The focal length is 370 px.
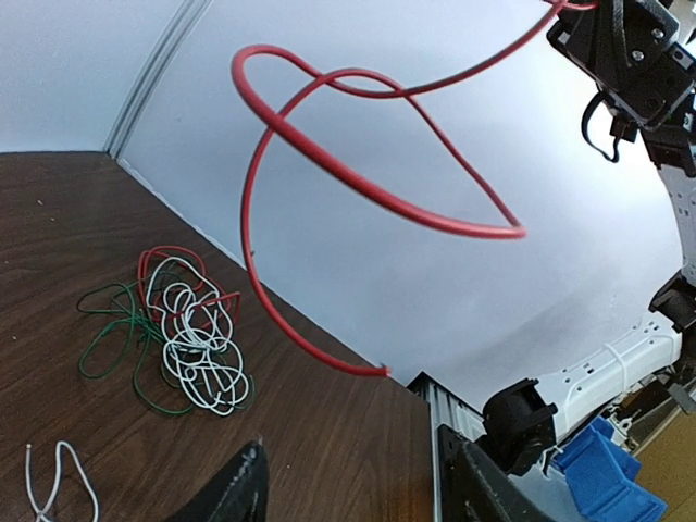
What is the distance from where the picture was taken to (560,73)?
0.460m

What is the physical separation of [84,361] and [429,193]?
1.573 ft

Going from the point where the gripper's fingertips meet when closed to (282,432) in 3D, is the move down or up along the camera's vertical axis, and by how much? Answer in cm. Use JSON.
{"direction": "down", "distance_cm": 9.7}

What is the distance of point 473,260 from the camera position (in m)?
0.543

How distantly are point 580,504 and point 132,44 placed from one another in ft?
3.741

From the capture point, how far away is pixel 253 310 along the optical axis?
1.509 feet

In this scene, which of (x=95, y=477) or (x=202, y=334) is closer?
(x=95, y=477)

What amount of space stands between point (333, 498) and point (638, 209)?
0.619 metres

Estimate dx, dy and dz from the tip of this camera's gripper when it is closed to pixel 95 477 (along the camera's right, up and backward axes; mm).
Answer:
(-167, -78, -72)

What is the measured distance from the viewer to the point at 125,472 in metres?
0.185

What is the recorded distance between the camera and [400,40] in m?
0.482

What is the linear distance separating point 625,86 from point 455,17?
41.8cm

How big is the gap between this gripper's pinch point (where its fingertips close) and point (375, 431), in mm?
340

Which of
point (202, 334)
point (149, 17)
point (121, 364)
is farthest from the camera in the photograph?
point (149, 17)

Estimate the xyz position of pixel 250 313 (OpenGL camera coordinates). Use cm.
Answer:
(-13.6, -5.3, -45.0)

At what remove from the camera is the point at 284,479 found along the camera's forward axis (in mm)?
269

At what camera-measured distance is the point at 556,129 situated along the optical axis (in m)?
0.484

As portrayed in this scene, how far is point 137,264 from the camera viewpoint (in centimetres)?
37.0

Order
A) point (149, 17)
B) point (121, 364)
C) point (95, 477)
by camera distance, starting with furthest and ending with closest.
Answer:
point (149, 17) → point (121, 364) → point (95, 477)

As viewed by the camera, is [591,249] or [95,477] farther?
[591,249]

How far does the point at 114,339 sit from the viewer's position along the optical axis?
0.881 feet

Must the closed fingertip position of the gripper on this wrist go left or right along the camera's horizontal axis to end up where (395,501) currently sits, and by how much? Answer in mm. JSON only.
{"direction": "right", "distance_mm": 37}

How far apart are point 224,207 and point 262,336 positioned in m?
0.259

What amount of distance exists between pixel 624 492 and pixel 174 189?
0.971 metres

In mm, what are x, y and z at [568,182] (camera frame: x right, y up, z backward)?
(331, 141, -498)

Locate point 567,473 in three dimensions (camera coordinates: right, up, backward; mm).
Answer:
(435, -418, -595)

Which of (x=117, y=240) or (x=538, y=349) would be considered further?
(x=538, y=349)
